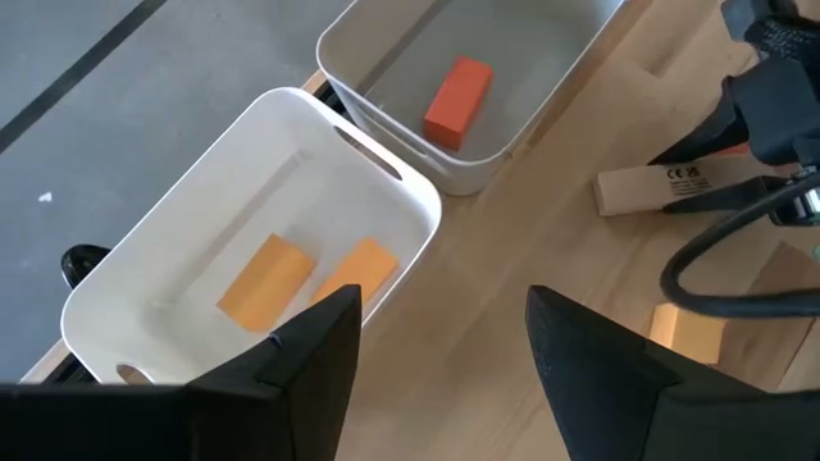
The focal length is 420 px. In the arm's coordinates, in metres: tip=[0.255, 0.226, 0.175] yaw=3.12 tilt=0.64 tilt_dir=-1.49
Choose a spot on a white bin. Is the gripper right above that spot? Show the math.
White bin: pixel (283, 179)
Spot straight below the gripper: (450, 338)
Gap right in the image ≈ -0.124 m
Gap up in the image ≈ 0.118 m
Image right, in the arm's axes = (cos(yaw), sin(yaw)) = (cos(3.12), sin(3.12)) = (-1.000, 0.022)
Image up, in the arm's axes = (-sin(yaw), cos(yaw)) = (-0.022, -1.000)
Move = gap right × image right + gap up × image up = -0.124 × (-1.000, 0.022) + 0.118 × (-0.022, -1.000) = (0.121, -0.121) m
Target = tip + move = (0.255, 0.226) + (0.121, -0.121) = (0.376, 0.105) m
Distance to move = √(0.121² + (-0.121)²) = 0.171 m
Lined up (within 0.02 m)? 0.171 ≥ 0.02, so no
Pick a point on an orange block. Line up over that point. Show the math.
Orange block: pixel (456, 103)
Spot straight below the gripper: (450, 338)
Gap right in the image ≈ 0.009 m
Gap up in the image ≈ 0.162 m
Image right, in the arm's axes = (cos(yaw), sin(yaw)) = (cos(3.12), sin(3.12)) = (-1.000, 0.022)
Image up, in the arm's axes = (-sin(yaw), cos(yaw)) = (-0.022, -1.000)
Move = gap right × image right + gap up × image up = 0.009 × (-1.000, 0.022) + 0.162 × (-0.022, -1.000) = (-0.013, -0.162) m
Target = tip + move = (0.255, 0.226) + (-0.013, -0.162) = (0.242, 0.064) m
Distance to move = √((-0.013)² + (-0.162)²) = 0.163 m
Lined up before moving (within 0.02 m)? 0.163 ≥ 0.02, so no
